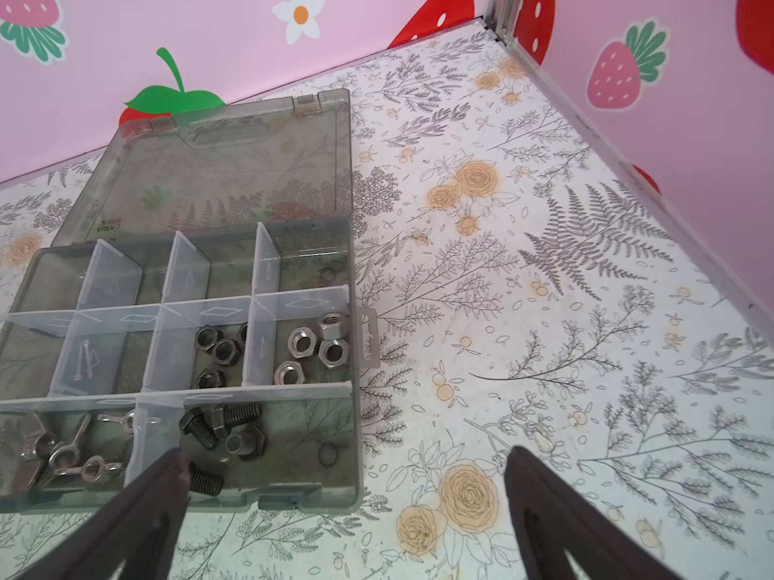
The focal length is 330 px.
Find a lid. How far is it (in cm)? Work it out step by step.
Pixel: (253, 162)
Edge pixels: (90, 178), (349, 152)
Span in the image = sqrt((349 - 90)^2 + (178 - 152)^2) = 260 px
Real span: about 30.3 cm
Depth = focal length * real span / span in the image = 330 * 30.3 / 260 = 38.5 cm
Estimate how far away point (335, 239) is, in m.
0.299
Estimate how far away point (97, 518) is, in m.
0.069
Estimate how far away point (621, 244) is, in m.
0.285
